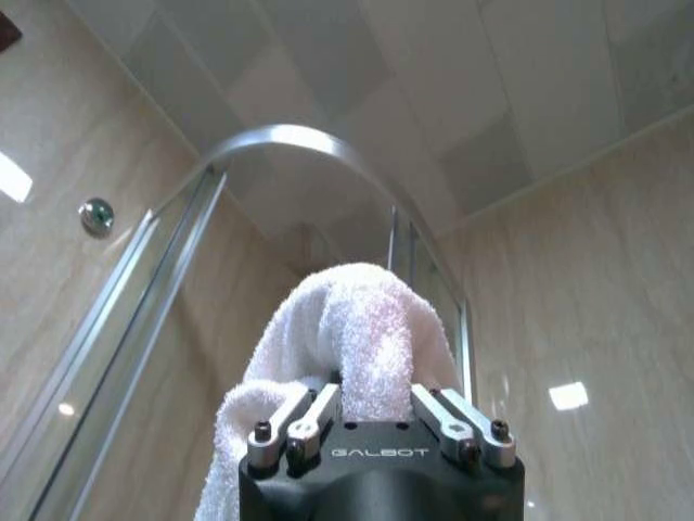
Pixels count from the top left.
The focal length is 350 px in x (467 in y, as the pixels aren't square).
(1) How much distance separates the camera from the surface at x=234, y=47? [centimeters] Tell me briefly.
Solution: The surface at x=234, y=47 sits 122 cm from the camera.
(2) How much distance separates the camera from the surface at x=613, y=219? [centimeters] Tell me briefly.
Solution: The surface at x=613, y=219 sits 113 cm from the camera.
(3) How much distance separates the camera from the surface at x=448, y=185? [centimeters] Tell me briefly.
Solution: The surface at x=448, y=185 sits 143 cm from the camera.
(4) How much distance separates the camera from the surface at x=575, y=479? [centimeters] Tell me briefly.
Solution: The surface at x=575, y=479 sits 90 cm from the camera.
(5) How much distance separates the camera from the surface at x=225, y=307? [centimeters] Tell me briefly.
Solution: The surface at x=225, y=307 sits 141 cm from the camera.
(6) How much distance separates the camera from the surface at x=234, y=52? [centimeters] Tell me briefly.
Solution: The surface at x=234, y=52 sits 123 cm from the camera.
